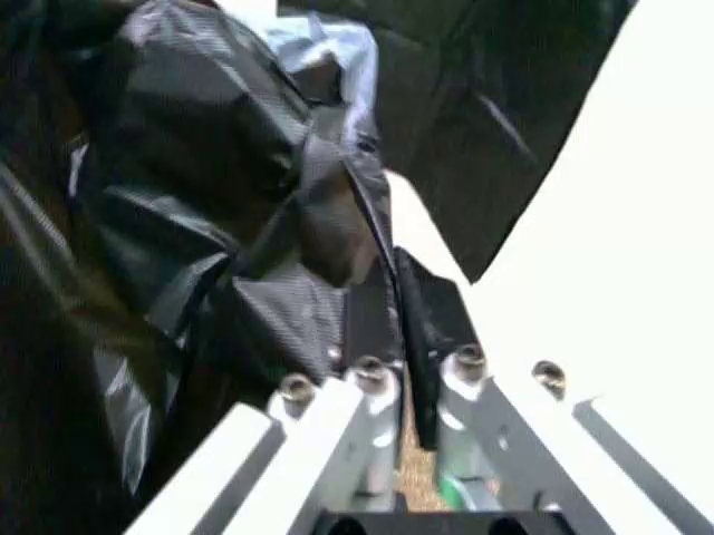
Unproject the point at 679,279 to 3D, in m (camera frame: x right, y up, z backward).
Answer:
(0.317, -0.005, -0.348)

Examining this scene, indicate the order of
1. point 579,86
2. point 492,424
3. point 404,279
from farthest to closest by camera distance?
1. point 579,86
2. point 404,279
3. point 492,424

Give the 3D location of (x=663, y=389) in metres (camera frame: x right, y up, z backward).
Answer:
(0.349, -0.098, -0.405)

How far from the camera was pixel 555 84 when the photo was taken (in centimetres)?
27.9

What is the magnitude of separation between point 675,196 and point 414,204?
247 mm

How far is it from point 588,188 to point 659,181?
54 millimetres

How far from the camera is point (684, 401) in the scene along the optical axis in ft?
1.317

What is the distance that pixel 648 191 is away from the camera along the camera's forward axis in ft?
1.071

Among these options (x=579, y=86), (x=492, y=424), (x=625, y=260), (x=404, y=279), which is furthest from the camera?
(x=625, y=260)

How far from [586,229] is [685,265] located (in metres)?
0.088

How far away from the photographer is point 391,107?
0.392 m

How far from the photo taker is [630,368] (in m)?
0.409

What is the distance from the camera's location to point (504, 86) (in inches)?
12.22

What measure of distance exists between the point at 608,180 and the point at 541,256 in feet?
0.280

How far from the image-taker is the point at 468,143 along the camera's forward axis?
354 mm

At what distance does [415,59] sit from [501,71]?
89mm

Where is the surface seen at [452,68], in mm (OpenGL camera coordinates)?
(96, 148, -349)

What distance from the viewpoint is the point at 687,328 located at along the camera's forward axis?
14.40 inches

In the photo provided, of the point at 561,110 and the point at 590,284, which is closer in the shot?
the point at 561,110

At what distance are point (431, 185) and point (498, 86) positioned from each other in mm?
111

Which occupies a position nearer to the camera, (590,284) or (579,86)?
(579,86)

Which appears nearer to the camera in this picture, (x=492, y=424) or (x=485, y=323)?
(x=492, y=424)

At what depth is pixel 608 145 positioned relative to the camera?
32.3 cm
